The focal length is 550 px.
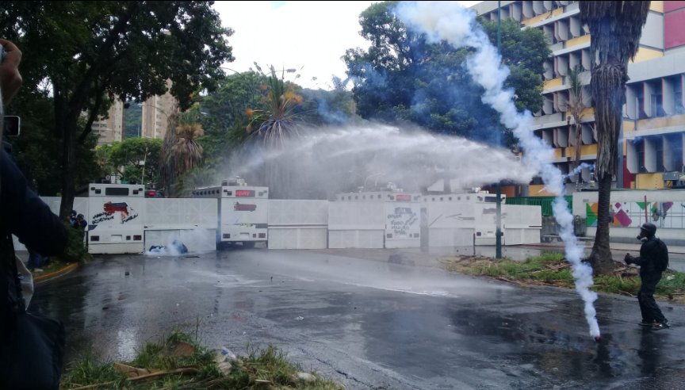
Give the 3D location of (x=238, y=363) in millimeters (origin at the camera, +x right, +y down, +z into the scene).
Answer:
(-1027, 1659, 5414)

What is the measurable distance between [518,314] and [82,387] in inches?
301

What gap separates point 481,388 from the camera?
18.9 ft

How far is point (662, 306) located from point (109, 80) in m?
19.7

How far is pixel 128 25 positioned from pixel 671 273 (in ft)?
57.0

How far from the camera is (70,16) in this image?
12.9m

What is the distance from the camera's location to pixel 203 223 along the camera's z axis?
76.8 ft

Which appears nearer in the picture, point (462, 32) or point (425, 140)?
point (462, 32)

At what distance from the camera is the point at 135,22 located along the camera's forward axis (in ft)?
56.9

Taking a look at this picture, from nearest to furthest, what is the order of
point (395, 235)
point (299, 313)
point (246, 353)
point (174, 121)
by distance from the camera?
point (246, 353), point (299, 313), point (395, 235), point (174, 121)

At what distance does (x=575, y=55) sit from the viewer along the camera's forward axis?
135ft

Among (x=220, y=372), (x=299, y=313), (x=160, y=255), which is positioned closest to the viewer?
(x=220, y=372)

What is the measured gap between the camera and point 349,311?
1009 centimetres

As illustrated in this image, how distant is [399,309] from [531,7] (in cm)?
3470

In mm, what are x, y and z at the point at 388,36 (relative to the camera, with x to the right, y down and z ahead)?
(2387, -8283, 28797)

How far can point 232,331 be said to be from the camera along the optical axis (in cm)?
830

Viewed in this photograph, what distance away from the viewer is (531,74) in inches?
1089

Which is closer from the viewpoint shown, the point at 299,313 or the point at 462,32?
the point at 299,313

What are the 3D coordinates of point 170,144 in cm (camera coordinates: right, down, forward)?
(-1293, -379, 4141)

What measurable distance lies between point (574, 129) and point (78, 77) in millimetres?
34957

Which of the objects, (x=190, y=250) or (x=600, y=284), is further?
(x=190, y=250)

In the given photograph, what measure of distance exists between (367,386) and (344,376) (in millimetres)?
418

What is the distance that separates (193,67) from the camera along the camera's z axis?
19734 millimetres
